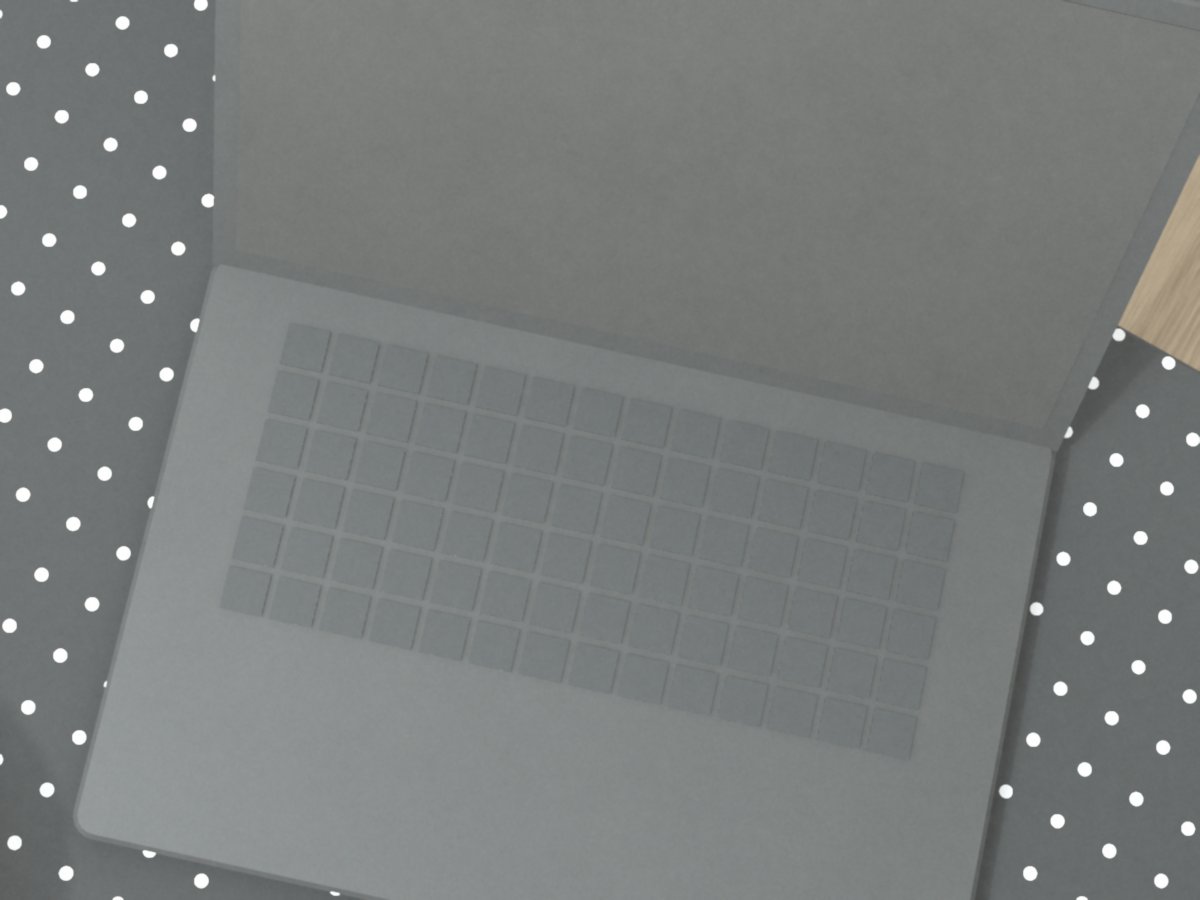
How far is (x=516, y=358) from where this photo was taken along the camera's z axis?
2.568 feet

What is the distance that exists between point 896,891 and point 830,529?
136 millimetres

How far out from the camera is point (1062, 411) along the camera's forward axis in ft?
2.527

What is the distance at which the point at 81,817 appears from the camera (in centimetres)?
75.0

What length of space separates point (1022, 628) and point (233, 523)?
30.0cm

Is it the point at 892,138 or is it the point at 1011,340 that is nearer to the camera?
the point at 892,138

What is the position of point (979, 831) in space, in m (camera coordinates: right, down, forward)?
(0.141, 0.142, 0.762)

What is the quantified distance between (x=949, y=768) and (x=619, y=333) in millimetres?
205

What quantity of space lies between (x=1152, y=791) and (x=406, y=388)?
322mm

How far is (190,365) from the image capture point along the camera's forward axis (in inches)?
30.63

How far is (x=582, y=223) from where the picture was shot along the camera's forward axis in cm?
73.9

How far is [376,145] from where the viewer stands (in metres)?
0.728

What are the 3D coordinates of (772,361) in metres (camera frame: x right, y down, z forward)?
(0.065, -0.033, 0.775)

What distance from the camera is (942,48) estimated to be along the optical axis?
2.168ft

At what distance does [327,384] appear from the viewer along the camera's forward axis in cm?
77.7

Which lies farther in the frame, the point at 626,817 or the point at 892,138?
the point at 626,817

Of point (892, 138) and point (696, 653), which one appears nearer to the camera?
point (892, 138)
